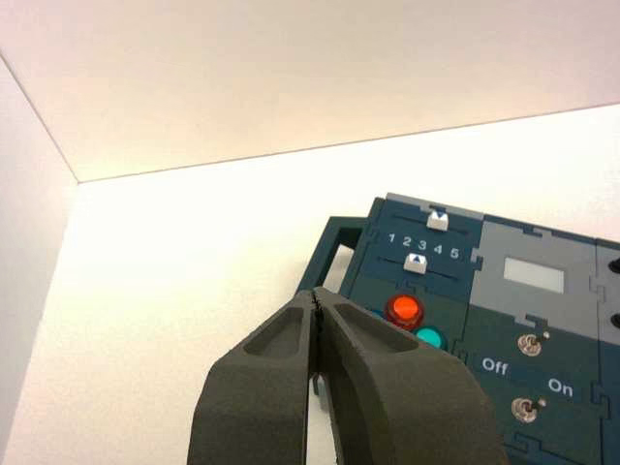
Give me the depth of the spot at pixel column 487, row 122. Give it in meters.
Roughly 0.637 m
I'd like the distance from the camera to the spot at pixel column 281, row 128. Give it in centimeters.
Roughly 58.9 cm
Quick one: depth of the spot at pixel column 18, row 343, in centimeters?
Roughly 44.3 cm
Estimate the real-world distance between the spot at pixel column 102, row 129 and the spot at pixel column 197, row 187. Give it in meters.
Roughly 0.146 m
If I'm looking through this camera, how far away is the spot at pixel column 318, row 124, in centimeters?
Roughly 59.4 cm
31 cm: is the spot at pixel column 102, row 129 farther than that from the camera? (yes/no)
Yes
